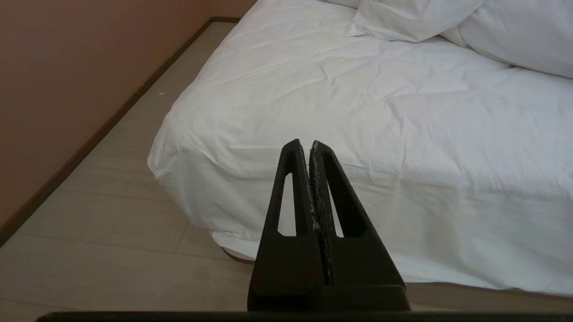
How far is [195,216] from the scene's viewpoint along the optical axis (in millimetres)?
585

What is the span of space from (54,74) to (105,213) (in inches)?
21.44

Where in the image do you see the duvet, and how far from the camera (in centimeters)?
(412, 78), 55.7 centimeters

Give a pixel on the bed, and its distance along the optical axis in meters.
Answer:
(358,116), 0.464 meters

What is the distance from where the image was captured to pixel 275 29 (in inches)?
29.19

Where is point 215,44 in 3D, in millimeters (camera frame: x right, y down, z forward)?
(-506, -863, 2073)

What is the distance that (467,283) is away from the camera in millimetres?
514

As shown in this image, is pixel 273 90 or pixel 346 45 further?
pixel 346 45

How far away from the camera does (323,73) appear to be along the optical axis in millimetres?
563

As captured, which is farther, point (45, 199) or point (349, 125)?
point (45, 199)

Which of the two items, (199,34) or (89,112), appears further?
(199,34)

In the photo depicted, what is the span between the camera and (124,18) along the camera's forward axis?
1.373 m

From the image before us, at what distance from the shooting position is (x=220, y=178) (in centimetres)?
49.4

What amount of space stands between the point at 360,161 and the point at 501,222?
0.797ft

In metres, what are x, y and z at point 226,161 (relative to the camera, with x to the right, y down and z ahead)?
(-0.098, -0.004, 0.476)

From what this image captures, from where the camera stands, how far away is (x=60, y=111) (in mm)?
1091

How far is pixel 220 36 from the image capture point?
2.170 meters

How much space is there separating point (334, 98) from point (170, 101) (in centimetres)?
127.2

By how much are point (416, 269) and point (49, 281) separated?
0.995 m
